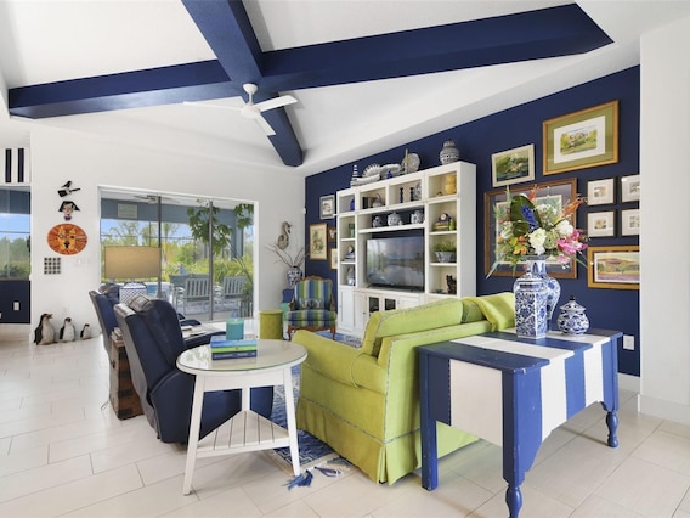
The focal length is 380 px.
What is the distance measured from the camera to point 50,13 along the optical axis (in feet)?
10.9

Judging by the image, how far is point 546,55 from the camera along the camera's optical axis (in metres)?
3.16

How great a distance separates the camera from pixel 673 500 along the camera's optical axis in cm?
176

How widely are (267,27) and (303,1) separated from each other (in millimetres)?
480

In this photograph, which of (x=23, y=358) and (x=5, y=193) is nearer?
(x=23, y=358)

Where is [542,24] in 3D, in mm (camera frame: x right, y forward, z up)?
(1543, 2942, 1825)

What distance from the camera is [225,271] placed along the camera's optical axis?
23.6 ft

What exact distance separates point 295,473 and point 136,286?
11.9 ft

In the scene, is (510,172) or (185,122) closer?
(510,172)

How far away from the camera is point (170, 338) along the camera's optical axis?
224 cm

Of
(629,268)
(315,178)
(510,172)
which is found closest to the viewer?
(629,268)

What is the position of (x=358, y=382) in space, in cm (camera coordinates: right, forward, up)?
(8, 201, -65)

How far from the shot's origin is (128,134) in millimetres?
5494

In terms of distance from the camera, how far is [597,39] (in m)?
2.90

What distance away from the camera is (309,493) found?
187cm

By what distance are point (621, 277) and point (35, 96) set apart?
6.55 m

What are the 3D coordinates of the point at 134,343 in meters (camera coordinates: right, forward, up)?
(-1.20, 2.18, -0.48)

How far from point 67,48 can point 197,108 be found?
62.2 inches

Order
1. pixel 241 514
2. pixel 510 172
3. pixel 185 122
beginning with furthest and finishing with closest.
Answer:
1. pixel 185 122
2. pixel 510 172
3. pixel 241 514

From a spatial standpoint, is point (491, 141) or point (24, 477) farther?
point (491, 141)

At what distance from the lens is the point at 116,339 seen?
2876 mm

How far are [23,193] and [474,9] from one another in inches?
286

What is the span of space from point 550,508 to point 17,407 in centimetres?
369
